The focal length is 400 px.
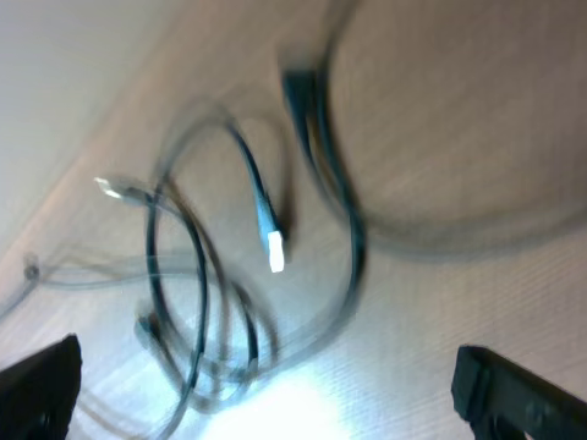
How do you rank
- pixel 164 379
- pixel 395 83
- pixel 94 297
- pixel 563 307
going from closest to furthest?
pixel 563 307 < pixel 395 83 < pixel 164 379 < pixel 94 297

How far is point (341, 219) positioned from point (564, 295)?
4.16 inches

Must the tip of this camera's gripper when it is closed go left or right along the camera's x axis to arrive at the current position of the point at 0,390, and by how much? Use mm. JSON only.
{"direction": "left", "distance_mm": 46}

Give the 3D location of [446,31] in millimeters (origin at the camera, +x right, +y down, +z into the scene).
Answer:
(79, -97, 207)

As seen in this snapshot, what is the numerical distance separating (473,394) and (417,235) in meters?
0.112

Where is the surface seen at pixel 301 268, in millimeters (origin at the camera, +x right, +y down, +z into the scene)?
(4, 28, 232)

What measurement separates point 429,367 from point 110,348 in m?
0.260

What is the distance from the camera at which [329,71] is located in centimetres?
24.3

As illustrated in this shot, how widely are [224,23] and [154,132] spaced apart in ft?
0.351

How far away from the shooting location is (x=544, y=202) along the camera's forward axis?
171 millimetres

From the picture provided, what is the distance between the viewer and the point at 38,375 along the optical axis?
76 millimetres

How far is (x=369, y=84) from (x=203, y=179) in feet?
0.447

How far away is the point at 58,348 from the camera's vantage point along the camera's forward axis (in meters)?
0.084

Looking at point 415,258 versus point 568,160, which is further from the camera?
point 415,258

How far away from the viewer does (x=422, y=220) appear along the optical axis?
0.198 m

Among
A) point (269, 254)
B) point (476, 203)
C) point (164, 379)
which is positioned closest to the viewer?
point (476, 203)

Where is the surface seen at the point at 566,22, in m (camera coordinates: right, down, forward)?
(0.119, -0.086, 0.177)

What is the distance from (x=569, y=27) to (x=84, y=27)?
1.092ft

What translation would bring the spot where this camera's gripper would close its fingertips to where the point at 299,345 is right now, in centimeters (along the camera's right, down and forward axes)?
(0.8, 3.6, 13.0)

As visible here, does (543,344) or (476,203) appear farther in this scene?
(476,203)

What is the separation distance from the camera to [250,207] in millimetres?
262

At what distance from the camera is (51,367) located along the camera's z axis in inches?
3.17

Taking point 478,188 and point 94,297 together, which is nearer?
point 478,188

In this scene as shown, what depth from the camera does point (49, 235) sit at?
41.9 centimetres

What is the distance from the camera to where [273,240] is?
0.772ft

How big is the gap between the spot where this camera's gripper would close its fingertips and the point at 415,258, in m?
0.122

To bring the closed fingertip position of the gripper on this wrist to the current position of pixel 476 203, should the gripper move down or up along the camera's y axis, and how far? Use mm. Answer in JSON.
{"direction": "up", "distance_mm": 42}
